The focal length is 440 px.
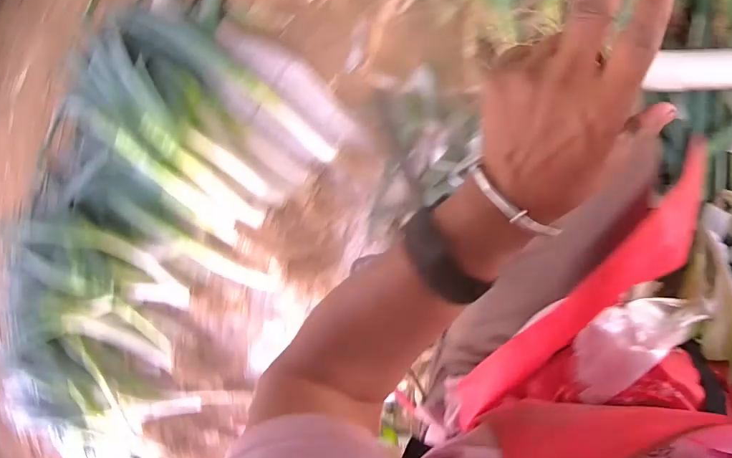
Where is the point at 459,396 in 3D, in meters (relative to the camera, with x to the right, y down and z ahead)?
(0.085, 0.166, 0.404)

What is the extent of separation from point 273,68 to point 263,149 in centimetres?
20.9

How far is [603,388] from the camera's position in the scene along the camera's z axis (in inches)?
12.25

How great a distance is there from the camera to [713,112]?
1.786ft

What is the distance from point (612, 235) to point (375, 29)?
704 millimetres

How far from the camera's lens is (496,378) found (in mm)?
367

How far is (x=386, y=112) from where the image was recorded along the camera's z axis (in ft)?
2.966

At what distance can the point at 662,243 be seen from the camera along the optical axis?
317mm

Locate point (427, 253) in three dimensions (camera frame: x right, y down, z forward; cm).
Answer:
(3.5, 1.4, 25.2)

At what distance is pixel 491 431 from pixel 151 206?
96.1cm

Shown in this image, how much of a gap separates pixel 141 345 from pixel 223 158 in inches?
20.55

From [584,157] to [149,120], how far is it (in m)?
0.989

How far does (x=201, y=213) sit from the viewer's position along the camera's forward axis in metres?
0.966

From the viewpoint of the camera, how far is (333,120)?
0.909 meters

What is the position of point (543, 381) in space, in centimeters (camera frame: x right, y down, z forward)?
(14.8, 13.8, 34.8)

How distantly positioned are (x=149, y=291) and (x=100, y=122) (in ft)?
1.505

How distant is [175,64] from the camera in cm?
104.2

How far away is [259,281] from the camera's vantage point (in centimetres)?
91.5
